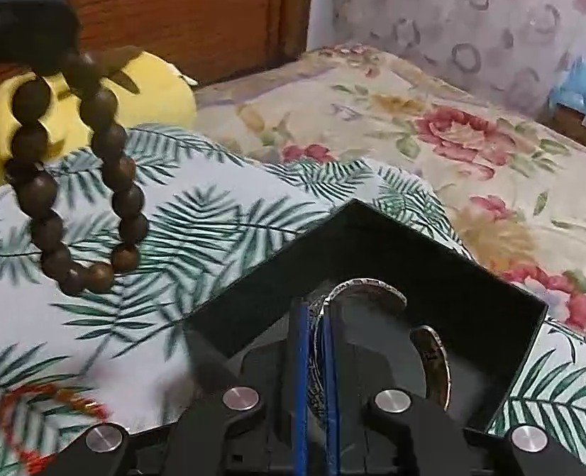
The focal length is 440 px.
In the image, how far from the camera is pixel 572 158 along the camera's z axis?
1008 millimetres

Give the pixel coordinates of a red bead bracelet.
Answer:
(47, 408)

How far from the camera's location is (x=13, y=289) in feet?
0.83

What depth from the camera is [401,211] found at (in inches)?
24.15

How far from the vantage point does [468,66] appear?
1.83 meters

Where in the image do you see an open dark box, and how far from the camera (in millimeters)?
(366, 225), 248 millimeters

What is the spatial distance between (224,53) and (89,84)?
1.16 m

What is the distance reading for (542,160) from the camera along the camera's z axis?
0.99 meters

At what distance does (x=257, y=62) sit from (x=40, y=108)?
1284 mm

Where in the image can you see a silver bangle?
[366, 291]

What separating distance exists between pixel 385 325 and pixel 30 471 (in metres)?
0.22

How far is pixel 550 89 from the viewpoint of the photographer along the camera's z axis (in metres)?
1.64

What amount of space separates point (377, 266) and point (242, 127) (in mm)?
705

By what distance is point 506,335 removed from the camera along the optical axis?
210mm

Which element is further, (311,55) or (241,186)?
(311,55)

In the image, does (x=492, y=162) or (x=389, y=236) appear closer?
(x=389, y=236)

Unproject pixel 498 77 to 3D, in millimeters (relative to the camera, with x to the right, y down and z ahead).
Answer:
(950, -733, 1768)

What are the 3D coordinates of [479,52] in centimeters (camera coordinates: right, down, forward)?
(86.0, -85.3, 176.3)

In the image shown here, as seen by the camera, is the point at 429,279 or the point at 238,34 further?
the point at 238,34

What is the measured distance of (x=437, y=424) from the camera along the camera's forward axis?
0.07 meters

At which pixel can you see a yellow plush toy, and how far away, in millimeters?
(155, 89), 670 millimeters
